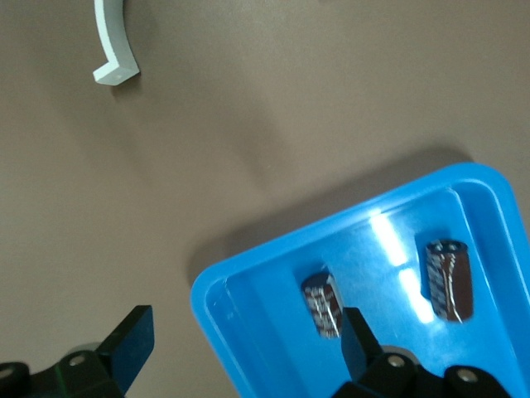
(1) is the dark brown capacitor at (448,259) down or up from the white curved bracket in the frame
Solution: Down.
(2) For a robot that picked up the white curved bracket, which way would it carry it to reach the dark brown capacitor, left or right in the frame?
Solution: Right.
